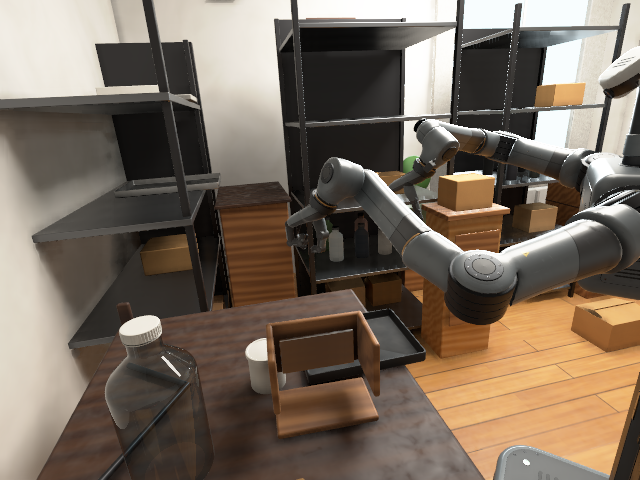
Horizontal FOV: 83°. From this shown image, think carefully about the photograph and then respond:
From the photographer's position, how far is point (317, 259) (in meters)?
2.333

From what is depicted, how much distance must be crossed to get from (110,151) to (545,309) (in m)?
3.026

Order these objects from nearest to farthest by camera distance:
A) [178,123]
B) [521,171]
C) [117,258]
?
[117,258] → [178,123] → [521,171]

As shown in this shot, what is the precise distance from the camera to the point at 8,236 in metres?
1.101

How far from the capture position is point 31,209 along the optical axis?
1238mm

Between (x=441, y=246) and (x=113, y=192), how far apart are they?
75.00 inches

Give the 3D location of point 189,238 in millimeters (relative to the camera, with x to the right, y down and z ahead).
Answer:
(-498, -6, 1373)

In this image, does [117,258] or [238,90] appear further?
[238,90]

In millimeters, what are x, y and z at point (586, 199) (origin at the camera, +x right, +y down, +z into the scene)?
(573, -87, 773)

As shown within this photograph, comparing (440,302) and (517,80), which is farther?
(517,80)

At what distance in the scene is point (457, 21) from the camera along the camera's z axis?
176.6 cm

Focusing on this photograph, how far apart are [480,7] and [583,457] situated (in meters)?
3.203

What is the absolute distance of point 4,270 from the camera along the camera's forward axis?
106.4 cm

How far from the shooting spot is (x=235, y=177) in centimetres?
300.5

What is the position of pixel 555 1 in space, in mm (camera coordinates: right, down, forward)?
(2032, -2058, 3104)

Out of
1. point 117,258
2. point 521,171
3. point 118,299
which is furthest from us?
point 521,171

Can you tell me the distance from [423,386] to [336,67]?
1.987 m

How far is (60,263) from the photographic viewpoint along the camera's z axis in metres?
1.381

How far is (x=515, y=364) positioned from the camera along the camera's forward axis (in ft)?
6.674

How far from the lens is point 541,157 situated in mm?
1031

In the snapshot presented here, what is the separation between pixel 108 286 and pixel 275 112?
182.6cm

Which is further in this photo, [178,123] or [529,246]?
[178,123]

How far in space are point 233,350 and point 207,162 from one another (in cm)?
164.9
